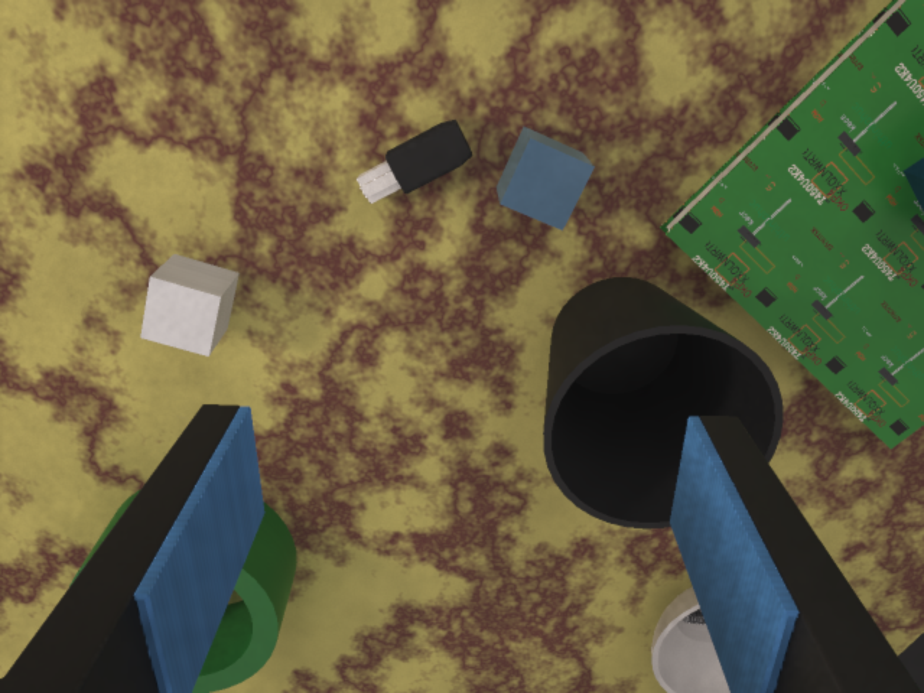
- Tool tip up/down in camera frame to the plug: Up.
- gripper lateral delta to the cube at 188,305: Left 0.117 metres.
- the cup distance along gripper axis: 0.195 metres.
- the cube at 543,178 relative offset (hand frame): Right 0.027 metres / up 0.007 metres / forward 0.178 metres.
